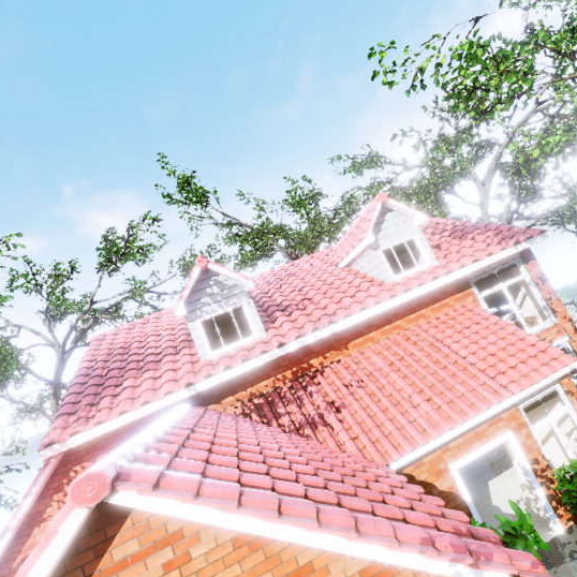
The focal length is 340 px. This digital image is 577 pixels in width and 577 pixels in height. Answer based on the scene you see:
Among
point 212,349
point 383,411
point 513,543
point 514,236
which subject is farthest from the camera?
point 212,349

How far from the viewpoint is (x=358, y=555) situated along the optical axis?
3165 mm

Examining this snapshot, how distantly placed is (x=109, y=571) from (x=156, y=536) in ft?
1.47

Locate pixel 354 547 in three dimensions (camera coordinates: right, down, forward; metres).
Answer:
(0.59, 2.34, 3.17)

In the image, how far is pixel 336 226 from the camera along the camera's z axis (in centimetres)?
2306

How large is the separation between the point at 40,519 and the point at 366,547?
339 inches

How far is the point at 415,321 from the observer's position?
1058cm

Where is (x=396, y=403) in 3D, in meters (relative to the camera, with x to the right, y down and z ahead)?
(2.58, 2.78, 8.40)

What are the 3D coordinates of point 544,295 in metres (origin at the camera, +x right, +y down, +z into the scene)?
(8.38, 0.23, 11.50)

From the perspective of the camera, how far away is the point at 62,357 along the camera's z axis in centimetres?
2001

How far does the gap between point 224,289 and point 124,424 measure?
4.18m

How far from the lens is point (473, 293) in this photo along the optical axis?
1111 cm

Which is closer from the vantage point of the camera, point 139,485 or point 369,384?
point 139,485

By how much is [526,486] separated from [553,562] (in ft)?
9.08

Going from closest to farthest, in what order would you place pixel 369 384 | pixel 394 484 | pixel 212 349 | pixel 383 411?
pixel 394 484, pixel 383 411, pixel 369 384, pixel 212 349

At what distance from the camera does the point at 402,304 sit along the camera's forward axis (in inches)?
419

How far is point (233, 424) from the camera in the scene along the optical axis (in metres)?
7.17

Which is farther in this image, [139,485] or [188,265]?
[188,265]

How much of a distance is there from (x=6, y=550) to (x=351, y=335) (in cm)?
970

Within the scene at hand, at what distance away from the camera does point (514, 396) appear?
26.1 ft

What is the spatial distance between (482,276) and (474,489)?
6.45 metres

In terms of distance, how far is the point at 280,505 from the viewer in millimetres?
3284
